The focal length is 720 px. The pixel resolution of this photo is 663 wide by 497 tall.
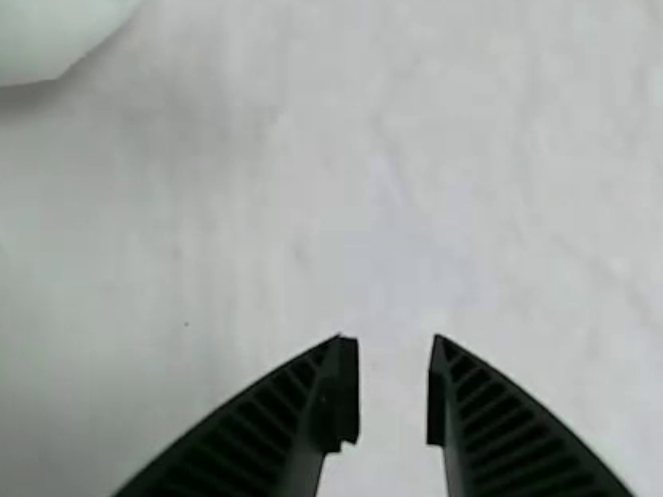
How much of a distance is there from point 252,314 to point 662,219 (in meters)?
0.110

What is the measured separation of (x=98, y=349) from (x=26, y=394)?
26mm

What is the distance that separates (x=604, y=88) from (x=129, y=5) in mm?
116

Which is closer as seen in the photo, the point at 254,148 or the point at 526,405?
the point at 526,405

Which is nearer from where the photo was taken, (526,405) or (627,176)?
(526,405)

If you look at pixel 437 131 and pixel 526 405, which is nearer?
pixel 526 405

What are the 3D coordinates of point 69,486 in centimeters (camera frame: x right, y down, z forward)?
(-7.7, 7.0, 22.0)

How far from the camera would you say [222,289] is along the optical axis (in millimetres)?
197

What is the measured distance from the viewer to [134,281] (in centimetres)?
19.9

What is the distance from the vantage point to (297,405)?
116 millimetres

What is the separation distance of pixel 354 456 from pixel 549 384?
5.9 centimetres

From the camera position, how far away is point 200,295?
0.198m

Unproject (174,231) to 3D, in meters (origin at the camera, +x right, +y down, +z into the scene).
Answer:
(-0.041, -0.004, 0.194)

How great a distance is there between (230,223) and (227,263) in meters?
0.011

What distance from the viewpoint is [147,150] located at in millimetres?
189

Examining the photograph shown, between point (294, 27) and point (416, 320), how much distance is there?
0.081 meters

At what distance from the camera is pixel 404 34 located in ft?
0.567

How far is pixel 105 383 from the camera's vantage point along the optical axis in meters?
0.209

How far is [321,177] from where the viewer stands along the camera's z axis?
7.28 inches

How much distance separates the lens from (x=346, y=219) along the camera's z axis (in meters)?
0.187

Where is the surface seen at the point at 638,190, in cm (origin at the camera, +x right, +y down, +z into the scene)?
(7.7, -1.5, 17.6)
